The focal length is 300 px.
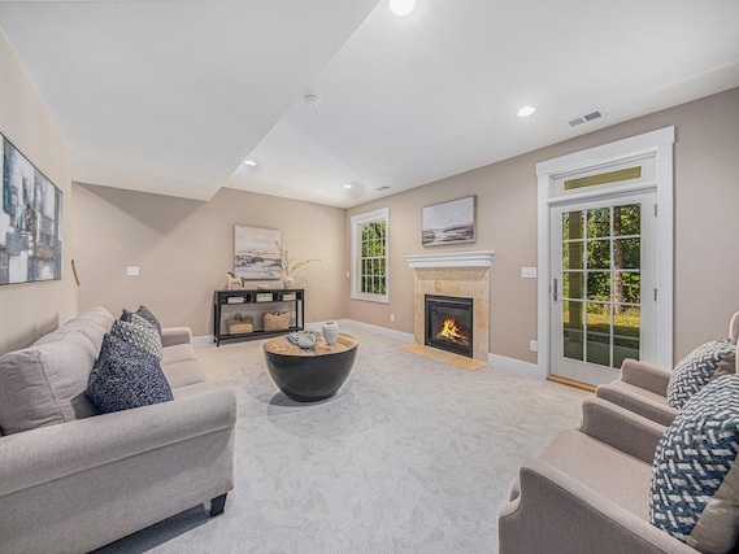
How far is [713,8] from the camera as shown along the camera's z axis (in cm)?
157

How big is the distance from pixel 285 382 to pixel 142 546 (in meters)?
1.29

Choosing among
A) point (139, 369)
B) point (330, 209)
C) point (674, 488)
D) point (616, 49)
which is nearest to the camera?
point (674, 488)

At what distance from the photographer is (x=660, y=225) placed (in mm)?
2544

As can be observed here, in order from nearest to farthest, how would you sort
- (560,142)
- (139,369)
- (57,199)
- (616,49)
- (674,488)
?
1. (674,488)
2. (139,369)
3. (616,49)
4. (57,199)
5. (560,142)

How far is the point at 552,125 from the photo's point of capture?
2.81 metres

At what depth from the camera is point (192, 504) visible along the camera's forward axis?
4.47 feet

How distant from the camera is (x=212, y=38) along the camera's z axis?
1.52 metres

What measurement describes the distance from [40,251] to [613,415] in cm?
318

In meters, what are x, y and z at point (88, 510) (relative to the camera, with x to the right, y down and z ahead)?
(-1.04, 0.87, 1.13)

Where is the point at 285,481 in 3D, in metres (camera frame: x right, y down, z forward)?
(-0.47, 1.14, 1.68)

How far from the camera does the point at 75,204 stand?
13.0 feet

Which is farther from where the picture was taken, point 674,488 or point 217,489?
point 217,489

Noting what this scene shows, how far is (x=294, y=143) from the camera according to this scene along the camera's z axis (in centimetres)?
326

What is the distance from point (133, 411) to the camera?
127cm

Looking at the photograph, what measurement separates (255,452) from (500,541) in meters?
1.52

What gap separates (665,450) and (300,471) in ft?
5.48

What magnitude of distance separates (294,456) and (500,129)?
3.23m

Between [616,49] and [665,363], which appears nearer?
[616,49]

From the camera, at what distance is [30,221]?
5.53 feet

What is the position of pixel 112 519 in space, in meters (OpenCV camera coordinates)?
(-0.99, 0.94, 1.18)

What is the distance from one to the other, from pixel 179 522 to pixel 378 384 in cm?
192
